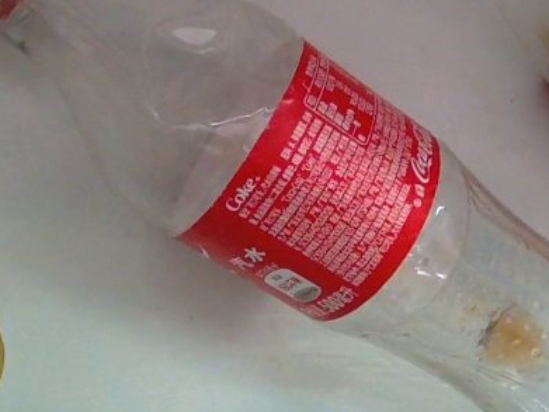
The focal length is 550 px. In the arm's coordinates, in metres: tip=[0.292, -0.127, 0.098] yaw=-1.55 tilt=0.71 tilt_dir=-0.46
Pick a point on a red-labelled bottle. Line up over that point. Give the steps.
Red-labelled bottle: at (308, 170)
Going straight down, the gripper lands at: (176, 281)
Gap right in the image ≈ 0.016 m
Gap up in the image ≈ 0.029 m
Image right, in the arm's axes = (cos(yaw), sin(yaw)) = (cos(-1.55), sin(-1.55)) = (0.021, -1.000)
Image up, in the arm's axes = (-sin(yaw), cos(yaw)) = (1.000, 0.021)
Move = gap right × image right + gap up × image up = 0.016 × (0.021, -1.000) + 0.029 × (1.000, 0.021) = (0.029, -0.015) m
New position = tip + move = (0.292, -0.127) + (0.029, -0.015) = (0.321, -0.142) m
Distance to move = √(0.029² + (-0.015)²) = 0.033 m
Already lined up (within 0.02 m)? 0.033 ≥ 0.02, so no
